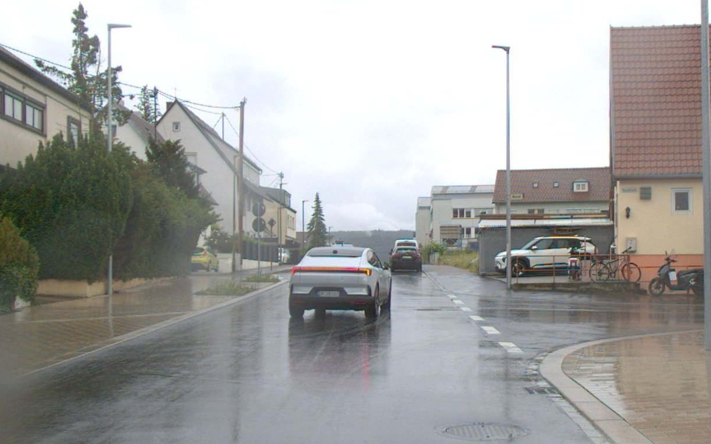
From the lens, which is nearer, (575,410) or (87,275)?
(575,410)

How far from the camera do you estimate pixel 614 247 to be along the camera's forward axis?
34917 mm

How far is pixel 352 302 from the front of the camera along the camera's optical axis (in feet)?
66.7

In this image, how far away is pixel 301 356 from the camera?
67.0ft

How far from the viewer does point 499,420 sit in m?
8.39

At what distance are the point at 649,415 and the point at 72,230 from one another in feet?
72.7

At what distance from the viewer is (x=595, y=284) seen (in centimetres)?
3103

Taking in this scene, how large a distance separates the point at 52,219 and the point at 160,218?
17.6 feet

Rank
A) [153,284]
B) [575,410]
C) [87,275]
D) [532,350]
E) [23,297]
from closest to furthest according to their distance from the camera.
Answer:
1. [575,410]
2. [532,350]
3. [23,297]
4. [87,275]
5. [153,284]

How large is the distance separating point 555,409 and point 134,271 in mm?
25314

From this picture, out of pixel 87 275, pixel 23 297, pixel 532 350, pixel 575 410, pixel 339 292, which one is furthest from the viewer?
pixel 87 275

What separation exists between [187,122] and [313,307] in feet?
195

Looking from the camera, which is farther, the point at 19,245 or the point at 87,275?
the point at 87,275

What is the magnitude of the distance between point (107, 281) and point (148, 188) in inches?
142

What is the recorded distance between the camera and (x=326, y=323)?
20424 mm

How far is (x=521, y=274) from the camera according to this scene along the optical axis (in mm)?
38405

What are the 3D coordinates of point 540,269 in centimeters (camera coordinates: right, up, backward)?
(761, -185, -3839)

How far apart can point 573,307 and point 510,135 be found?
6.46 m

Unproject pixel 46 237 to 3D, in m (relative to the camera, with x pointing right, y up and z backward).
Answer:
(-8.75, -0.44, -27.52)

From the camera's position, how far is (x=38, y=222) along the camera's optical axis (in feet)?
90.2

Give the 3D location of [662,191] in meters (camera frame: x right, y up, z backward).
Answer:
(10.55, 1.01, -31.84)

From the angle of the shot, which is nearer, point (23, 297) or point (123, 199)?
point (23, 297)

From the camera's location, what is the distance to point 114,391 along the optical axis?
28.1 meters
